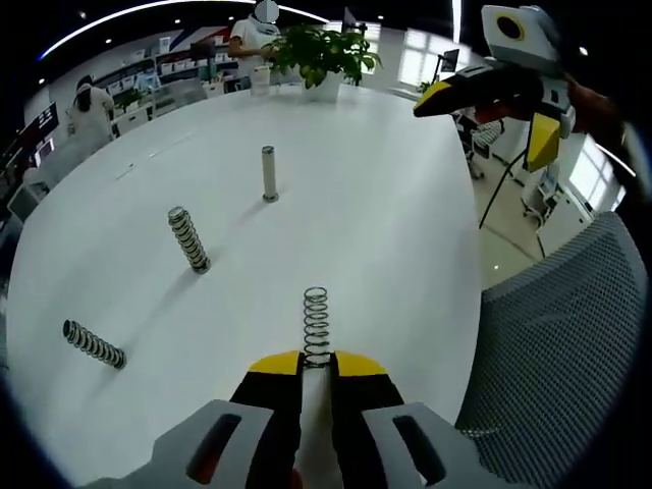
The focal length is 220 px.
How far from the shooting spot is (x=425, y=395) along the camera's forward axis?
106 millimetres

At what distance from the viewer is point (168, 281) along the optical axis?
14.4 centimetres

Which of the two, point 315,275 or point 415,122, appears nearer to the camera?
point 315,275

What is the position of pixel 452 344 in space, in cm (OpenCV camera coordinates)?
(9.9, 6.9, 13.0)

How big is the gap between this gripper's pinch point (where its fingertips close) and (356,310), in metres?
0.04

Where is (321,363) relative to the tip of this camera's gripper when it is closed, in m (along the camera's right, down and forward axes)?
(-0.003, 0.008, 0.004)

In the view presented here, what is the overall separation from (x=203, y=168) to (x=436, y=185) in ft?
1.14

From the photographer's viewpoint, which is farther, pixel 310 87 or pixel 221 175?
pixel 310 87

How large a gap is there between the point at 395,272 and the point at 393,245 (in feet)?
0.10

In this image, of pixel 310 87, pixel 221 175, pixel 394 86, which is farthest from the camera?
pixel 394 86

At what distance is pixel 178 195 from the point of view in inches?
8.64

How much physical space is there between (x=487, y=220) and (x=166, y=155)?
2.46 metres

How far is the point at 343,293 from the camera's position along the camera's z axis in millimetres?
154

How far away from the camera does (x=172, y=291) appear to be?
139 mm

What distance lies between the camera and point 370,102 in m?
0.77

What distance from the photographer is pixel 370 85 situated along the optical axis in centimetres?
389.6

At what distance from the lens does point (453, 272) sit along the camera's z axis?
6.93 inches

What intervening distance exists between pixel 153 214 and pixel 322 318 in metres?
0.22

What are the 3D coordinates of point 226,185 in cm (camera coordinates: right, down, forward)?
(-11.3, -8.2, 23.4)

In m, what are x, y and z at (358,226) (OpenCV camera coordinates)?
(0.036, -0.026, 0.203)

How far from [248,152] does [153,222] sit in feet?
0.60

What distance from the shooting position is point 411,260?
0.18 meters

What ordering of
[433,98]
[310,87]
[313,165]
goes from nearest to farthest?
[433,98], [313,165], [310,87]

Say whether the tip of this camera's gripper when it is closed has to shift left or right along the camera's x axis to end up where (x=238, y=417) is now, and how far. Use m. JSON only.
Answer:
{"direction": "left", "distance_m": 0.029}

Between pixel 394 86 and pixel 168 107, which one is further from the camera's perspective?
pixel 394 86

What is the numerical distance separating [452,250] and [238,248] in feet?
0.68

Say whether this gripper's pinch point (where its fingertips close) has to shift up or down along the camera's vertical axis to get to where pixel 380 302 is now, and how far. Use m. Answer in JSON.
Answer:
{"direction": "up", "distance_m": 0.023}
